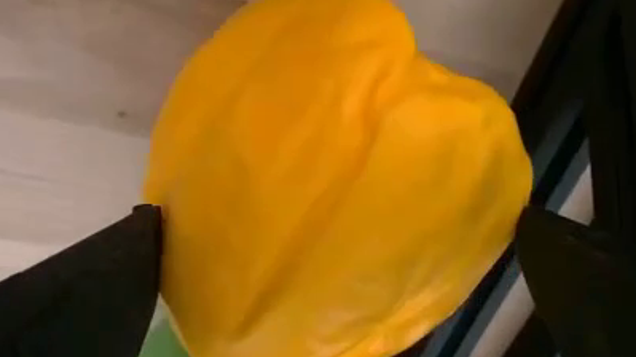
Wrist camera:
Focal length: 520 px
[INFO] required jaw opening for the yellow pepper seen at (335,172): 8 cm
